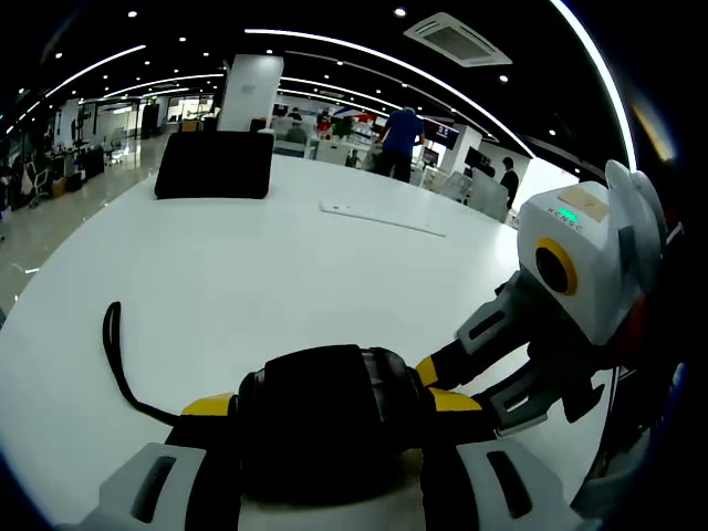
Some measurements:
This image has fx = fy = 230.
Do you think the spot at pixel (437, 107) or the spot at pixel (412, 242) is closer to the camera?
The nearer one is the spot at pixel (412, 242).
Do you think the spot at pixel (226, 121) or the spot at pixel (330, 260) is closer to the camera?
The nearer one is the spot at pixel (330, 260).
Do you think the spot at pixel (345, 143) or the spot at pixel (292, 324) is closer to the camera?
The nearer one is the spot at pixel (292, 324).
Depth estimate for the spot at pixel (450, 153), please. Report lengths in feet. A rough figure will do.
Estimated at 17 ft.
I want to know how far the spot at pixel (345, 143) is from the spot at pixel (412, 242). Report lengths in feet. A rough figure will do.
Around 10 ft, point to point.
Between the spot at pixel (450, 153) and the spot at pixel (330, 260), how far is it? Report lengths in feet. A rough figure will do.
Estimated: 22 ft.
